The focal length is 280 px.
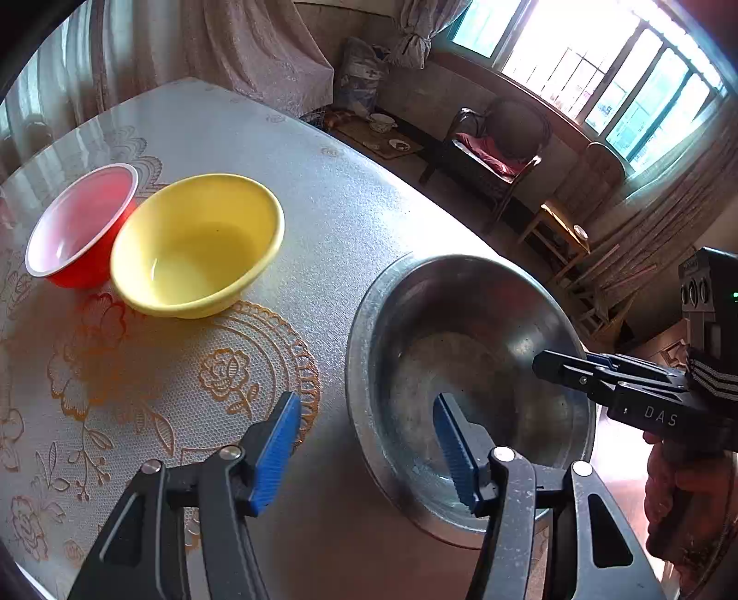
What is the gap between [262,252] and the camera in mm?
172

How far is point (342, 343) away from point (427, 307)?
2.34 inches

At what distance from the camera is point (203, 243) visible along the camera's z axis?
176mm

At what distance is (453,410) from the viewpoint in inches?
3.81

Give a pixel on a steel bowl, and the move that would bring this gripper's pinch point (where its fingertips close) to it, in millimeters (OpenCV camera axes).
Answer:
(466, 393), offset (69, 14, 53)

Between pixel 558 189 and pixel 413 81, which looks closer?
pixel 558 189

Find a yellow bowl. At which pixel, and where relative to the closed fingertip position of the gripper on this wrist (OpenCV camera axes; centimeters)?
(199, 244), offset (-12.2, -9.1, 4.4)

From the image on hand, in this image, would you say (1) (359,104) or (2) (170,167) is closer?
(2) (170,167)

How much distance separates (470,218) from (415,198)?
5.353 feet

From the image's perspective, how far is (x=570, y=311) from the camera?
1.52 metres

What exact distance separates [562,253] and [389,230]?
1802 millimetres

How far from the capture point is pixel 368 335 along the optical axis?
0.12 m

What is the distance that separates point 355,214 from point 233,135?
0.663ft

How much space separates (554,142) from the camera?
1266mm

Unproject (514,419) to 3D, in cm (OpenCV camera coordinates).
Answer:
(10.8, 7.1, 17.9)

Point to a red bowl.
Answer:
[80,226]

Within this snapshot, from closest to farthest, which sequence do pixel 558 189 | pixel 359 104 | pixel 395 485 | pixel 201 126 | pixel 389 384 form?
pixel 395 485 → pixel 389 384 → pixel 201 126 → pixel 558 189 → pixel 359 104

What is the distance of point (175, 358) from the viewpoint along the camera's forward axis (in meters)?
0.14

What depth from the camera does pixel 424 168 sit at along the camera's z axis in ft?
6.04

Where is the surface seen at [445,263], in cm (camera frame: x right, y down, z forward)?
(4.8, -3.6, 16.5)
